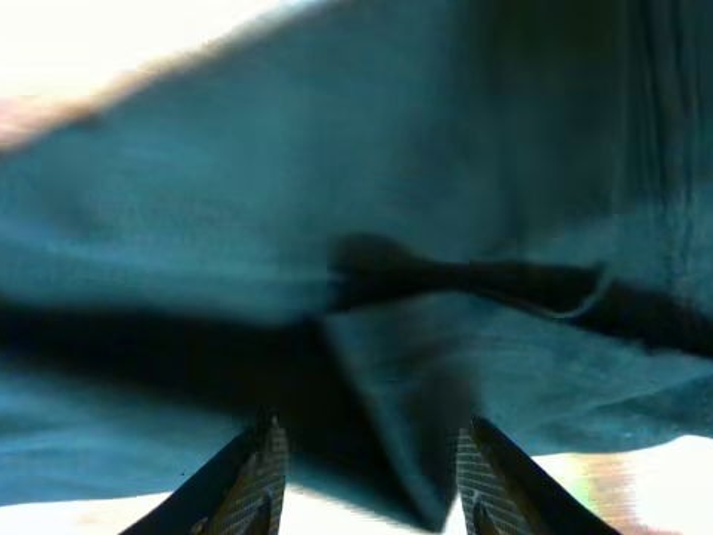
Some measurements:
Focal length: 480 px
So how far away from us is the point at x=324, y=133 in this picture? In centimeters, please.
~10.8 cm
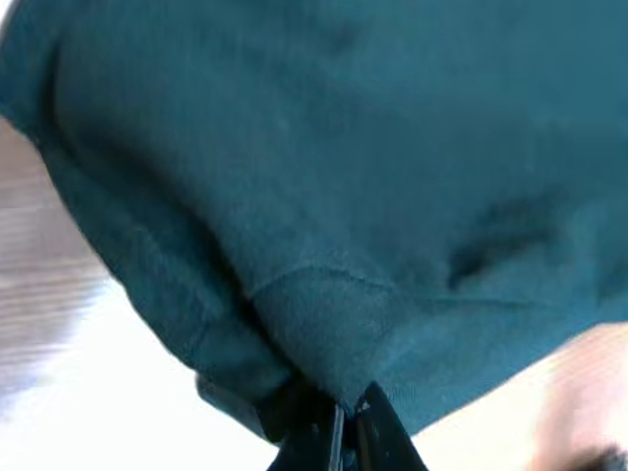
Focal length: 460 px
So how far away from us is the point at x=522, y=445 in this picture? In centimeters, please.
~52.9 cm
